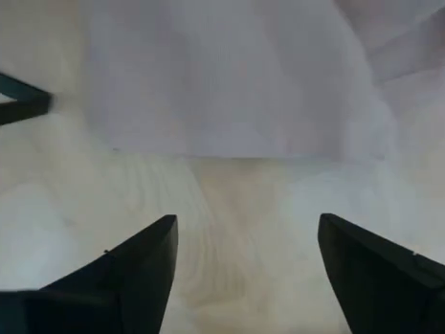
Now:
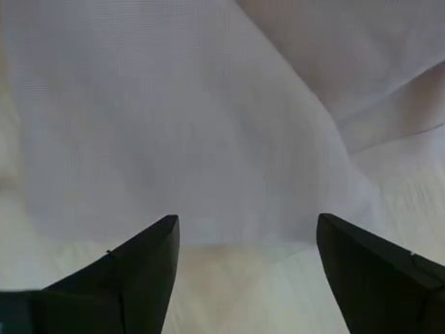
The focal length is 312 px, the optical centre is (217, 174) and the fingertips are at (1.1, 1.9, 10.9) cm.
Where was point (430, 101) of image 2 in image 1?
out of view
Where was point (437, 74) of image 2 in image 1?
out of view
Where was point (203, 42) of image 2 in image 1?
out of view
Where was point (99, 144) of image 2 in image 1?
[151, 64]
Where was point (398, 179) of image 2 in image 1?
[420, 107]
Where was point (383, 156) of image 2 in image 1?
[408, 85]
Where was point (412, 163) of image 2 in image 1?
[435, 91]
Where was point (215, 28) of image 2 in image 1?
out of view
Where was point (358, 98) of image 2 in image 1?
[390, 27]
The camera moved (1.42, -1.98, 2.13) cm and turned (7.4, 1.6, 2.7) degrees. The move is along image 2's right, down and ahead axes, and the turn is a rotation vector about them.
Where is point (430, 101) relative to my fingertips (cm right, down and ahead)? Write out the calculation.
Match in image 1: out of view, so can't triangulate
Depth by eye ≈ 12.6 cm
Right of the camera = (x - centre x) · depth / focal length = (430 - 217) · 12.6 / 312 = 8.6 cm
Down from the camera = (y - centre y) · depth / focal length = (101 - 174) · 12.6 / 312 = -2.9 cm
From the fingertips = (right, down, depth) - fingertips = (8.6, -2.9, 12.6) - (1.1, 1.9, 10.9) = (7.5, -4.8, 1.7) cm
Is that point where the fingertips would close? no
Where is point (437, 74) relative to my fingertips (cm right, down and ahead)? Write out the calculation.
Match in image 1: out of view, so can't triangulate
Depth by eye ≈ 12.4 cm
Right of the camera ≈ 8.9 cm
Down from the camera ≈ -4.1 cm
From the fingertips = (right, down, depth) - fingertips = (8.9, -4.1, 12.4) - (1.1, 1.9, 10.9) = (7.8, -6.0, 1.5) cm
Is that point where the fingertips would close? no
